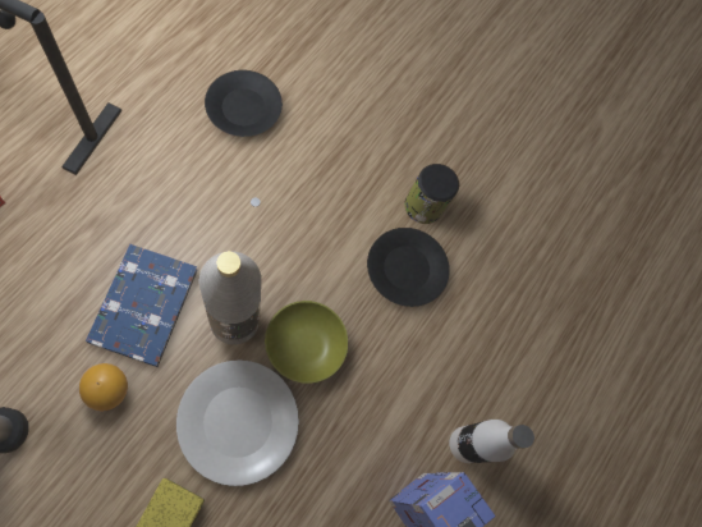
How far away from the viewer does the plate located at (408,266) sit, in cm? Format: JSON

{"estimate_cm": 115.9}

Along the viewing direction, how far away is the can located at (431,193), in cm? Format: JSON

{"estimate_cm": 109.5}

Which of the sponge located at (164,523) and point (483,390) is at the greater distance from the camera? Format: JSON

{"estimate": "point (483,390)"}

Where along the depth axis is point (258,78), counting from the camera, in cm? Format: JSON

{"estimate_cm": 122.9}

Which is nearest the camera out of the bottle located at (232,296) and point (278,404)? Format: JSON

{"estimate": "bottle located at (232,296)"}

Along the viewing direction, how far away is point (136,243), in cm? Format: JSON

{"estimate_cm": 109.7}

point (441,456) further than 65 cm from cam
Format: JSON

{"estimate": true}

